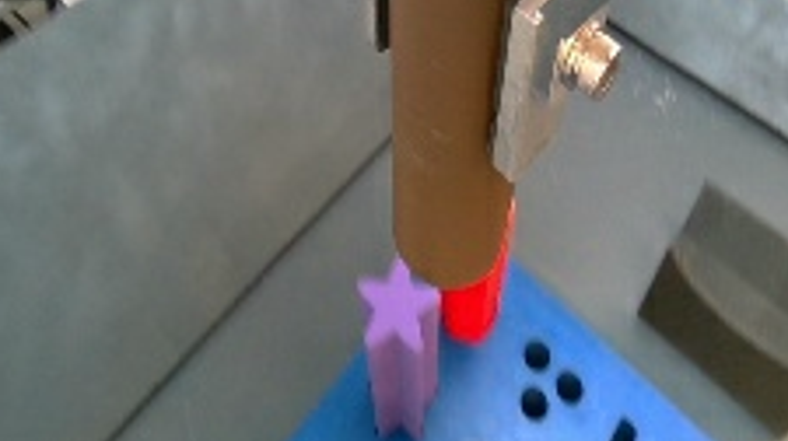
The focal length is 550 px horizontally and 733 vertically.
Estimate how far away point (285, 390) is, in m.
0.420
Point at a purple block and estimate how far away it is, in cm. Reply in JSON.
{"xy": [404, 327], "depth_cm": 27.9}
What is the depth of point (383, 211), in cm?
49.9
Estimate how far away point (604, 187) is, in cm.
51.3
